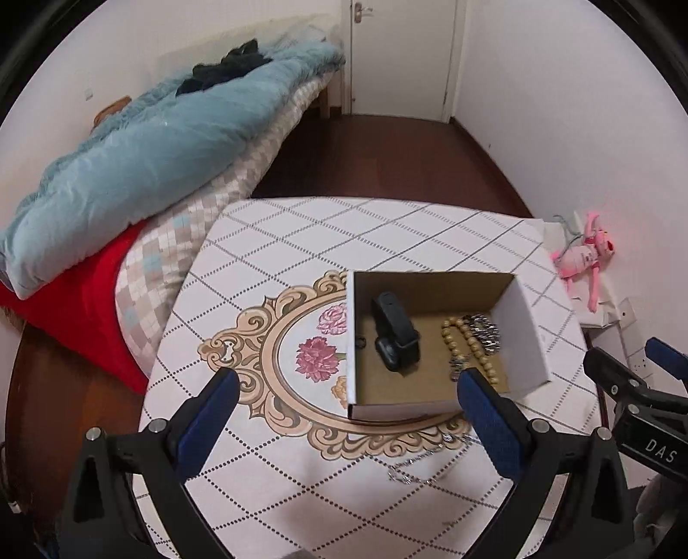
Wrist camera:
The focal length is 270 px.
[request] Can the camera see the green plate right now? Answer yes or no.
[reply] No.
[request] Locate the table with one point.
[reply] 267,241
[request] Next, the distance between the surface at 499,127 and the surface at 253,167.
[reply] 56.0 inches.
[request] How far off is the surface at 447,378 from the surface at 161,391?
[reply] 12.0 inches.
